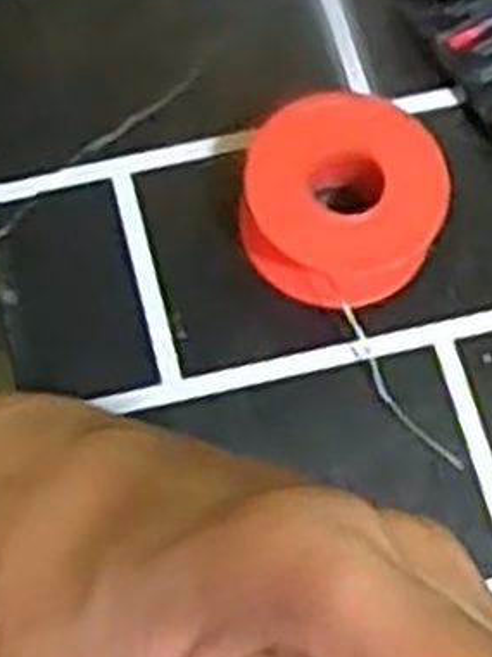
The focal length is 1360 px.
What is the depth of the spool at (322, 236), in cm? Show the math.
Endpoints: (345, 91), (345, 310)
Actual size ~ 6.0 cm
Apparent size = 310 - 91 = 219 px
Distance from the camera = focal length * actual size / apparent size = 1360 * 6.0 / 219 = 37.3 cm
